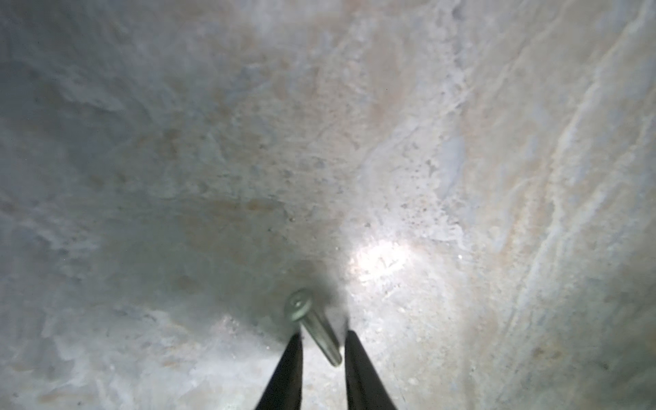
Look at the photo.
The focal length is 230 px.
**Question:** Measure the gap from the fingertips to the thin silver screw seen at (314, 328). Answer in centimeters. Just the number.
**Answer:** 0.8

